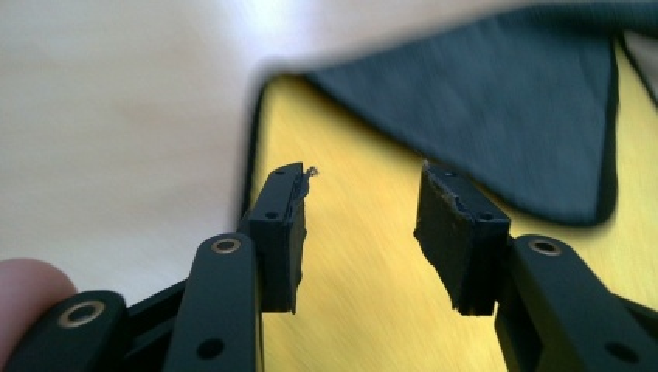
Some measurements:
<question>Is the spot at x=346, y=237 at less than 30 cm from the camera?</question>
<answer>Yes</answer>
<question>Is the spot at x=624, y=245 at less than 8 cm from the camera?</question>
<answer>No</answer>
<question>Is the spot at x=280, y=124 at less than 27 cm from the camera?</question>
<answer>Yes</answer>
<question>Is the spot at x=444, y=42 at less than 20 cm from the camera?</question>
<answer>No</answer>
